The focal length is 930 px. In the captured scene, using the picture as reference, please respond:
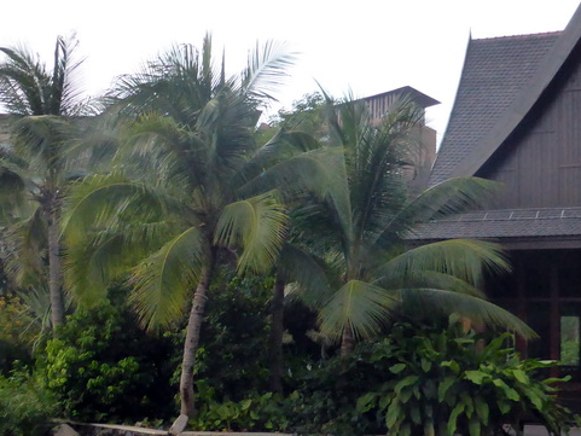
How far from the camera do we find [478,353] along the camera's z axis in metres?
12.9

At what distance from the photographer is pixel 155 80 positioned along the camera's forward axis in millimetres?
12875

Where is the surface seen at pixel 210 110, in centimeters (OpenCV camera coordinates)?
(-104, -141, 1236)

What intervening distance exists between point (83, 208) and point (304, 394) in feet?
13.8

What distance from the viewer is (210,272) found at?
42.8 ft

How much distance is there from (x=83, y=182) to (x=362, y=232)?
385cm

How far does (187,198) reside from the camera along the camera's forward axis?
12933 millimetres

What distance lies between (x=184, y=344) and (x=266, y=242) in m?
3.83

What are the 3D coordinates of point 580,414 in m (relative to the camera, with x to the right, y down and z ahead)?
(4.55, 3.09, 14.20)

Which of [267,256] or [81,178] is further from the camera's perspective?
[81,178]

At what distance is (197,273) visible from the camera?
1299 centimetres

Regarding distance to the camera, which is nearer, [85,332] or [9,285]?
[85,332]

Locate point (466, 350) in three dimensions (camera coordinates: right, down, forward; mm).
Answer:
(2487, 1874, 12893)

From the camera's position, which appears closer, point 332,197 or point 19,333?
point 332,197

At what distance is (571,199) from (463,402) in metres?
4.60

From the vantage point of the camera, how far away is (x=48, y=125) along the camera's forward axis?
1551cm

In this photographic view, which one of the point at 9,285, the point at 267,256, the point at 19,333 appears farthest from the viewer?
the point at 9,285

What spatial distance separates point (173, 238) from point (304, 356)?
3650 millimetres

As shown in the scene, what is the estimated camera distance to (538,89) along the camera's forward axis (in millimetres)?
15342

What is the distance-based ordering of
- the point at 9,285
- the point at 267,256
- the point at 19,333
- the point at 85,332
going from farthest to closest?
the point at 9,285
the point at 19,333
the point at 85,332
the point at 267,256

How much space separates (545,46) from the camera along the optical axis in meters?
18.4

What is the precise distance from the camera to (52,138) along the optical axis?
15705mm

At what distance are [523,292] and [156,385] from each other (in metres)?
6.10
